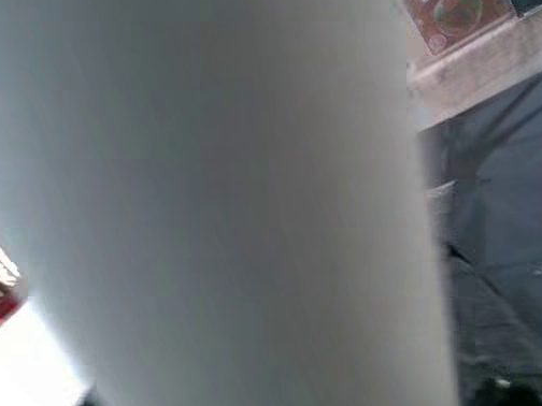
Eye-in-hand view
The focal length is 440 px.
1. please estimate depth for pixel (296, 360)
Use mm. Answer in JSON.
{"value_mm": 78}
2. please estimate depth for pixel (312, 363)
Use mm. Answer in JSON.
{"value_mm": 79}
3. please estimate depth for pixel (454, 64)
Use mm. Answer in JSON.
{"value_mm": 801}
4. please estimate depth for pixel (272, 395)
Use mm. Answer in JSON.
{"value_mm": 81}
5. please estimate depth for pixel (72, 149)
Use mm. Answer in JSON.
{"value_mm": 38}
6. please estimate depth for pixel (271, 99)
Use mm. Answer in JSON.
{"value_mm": 37}
